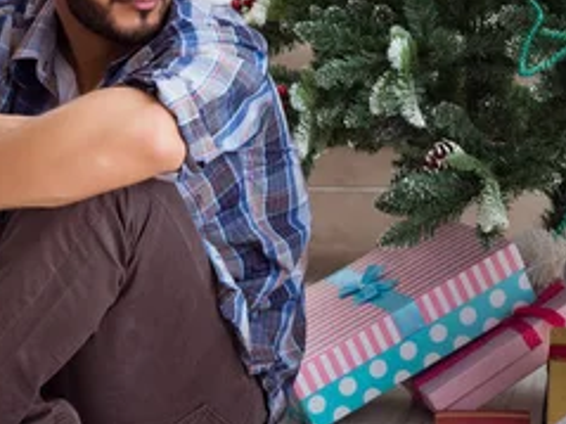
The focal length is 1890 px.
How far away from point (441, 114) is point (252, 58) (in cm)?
46

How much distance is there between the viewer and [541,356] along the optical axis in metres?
2.73

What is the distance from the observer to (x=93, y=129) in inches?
81.1

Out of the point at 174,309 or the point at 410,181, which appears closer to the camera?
the point at 174,309

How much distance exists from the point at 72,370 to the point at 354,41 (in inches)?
28.0

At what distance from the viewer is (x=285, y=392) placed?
2.41m

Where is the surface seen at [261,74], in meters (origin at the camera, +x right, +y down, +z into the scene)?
(-0.03, -0.17, 2.28)

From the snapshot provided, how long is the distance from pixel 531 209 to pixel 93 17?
1.40 m

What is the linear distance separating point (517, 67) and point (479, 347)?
408 millimetres

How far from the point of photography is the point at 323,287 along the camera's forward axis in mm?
2787

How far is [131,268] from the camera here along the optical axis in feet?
6.99

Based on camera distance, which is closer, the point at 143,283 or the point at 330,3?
the point at 143,283

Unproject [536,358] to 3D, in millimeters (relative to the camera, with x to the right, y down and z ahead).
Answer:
(367, 213, 2721)

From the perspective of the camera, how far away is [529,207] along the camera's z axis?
350cm

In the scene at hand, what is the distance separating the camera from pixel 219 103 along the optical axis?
2188mm

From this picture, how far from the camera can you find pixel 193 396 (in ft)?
7.41

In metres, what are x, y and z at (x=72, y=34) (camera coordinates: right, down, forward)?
(-0.26, -0.22, 2.39)

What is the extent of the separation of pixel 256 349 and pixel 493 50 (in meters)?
0.64

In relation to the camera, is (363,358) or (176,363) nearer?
(176,363)

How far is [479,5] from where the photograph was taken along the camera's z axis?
2.72m

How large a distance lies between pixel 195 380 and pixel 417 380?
0.54 m
